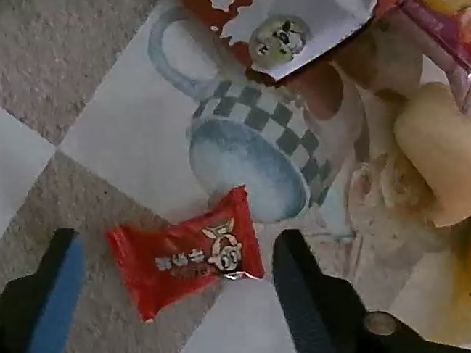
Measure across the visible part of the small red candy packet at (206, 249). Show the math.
Real size ≈ 4.0 cm
Opposite edges: (122, 277), (255, 234)
Apparent size = √((255 − 122)² + (277 − 234)²) = 140 px
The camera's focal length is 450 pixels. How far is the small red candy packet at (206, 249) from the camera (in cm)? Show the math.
Depth = focal length × real size / apparent size = 450 × 4.0 / 140 = 12.9 cm
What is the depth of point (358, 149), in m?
0.145
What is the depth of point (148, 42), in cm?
13.3
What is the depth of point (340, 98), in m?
0.144
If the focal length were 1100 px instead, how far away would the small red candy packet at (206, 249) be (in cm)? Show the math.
Depth = focal length × real size / apparent size = 1100 × 4.0 / 140 = 31.4 cm
